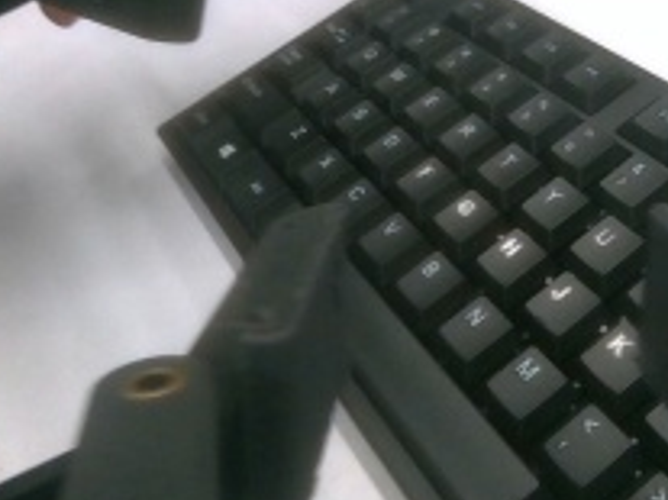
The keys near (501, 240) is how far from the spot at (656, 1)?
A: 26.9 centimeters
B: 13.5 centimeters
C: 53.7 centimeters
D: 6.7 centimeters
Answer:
B
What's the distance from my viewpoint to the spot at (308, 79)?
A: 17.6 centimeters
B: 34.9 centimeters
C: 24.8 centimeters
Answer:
C
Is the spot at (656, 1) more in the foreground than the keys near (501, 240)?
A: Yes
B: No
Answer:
B
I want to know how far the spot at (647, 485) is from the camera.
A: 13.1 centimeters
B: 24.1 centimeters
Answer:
A
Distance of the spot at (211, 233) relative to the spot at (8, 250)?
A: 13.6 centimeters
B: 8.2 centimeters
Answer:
B
